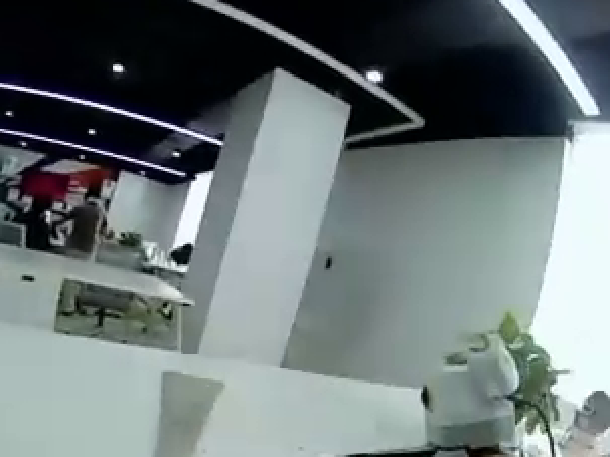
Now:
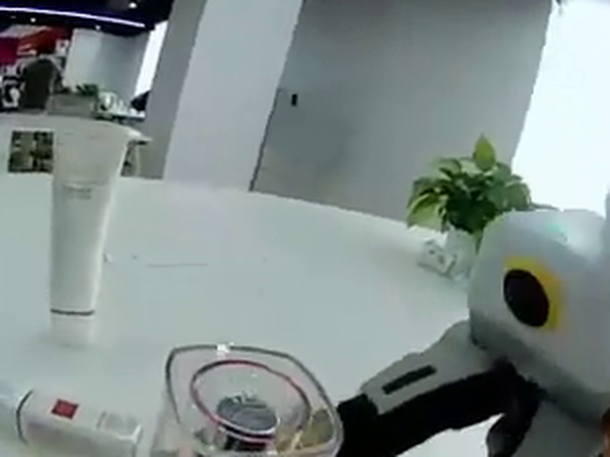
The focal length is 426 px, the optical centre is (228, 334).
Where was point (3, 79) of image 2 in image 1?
[51, 214]
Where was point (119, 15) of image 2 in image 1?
[163, 162]
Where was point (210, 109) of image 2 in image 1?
[250, 272]
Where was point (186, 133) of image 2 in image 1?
[226, 295]
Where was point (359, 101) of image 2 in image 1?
[389, 262]
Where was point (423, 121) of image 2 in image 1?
[450, 280]
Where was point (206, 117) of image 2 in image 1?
[246, 280]
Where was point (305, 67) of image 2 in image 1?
[339, 227]
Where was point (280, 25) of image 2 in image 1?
[317, 187]
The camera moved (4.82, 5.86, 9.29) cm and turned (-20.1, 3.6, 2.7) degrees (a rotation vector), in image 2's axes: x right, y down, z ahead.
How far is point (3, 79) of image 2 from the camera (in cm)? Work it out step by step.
Same point in image 1: (51, 214)
Lens distortion: too large to triangulate
Depth: about 335.5 cm
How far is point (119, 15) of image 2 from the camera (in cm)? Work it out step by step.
Same point in image 1: (163, 162)
Lens distortion: too large to triangulate
Depth: about 450.1 cm
